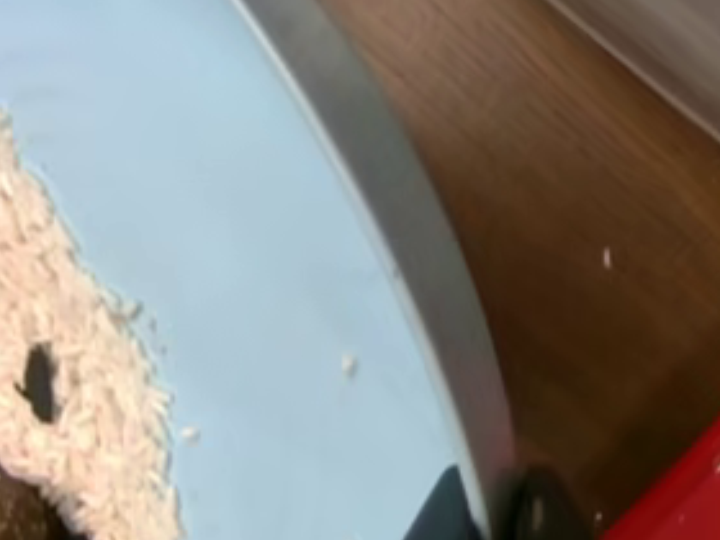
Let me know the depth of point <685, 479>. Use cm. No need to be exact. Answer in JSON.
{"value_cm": 28}
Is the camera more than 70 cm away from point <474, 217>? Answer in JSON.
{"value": false}
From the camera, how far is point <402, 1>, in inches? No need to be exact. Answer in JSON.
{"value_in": 11}
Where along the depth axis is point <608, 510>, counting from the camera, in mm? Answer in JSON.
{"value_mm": 287}
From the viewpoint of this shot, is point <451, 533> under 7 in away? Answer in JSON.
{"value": true}
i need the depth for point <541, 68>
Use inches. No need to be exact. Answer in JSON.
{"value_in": 11}
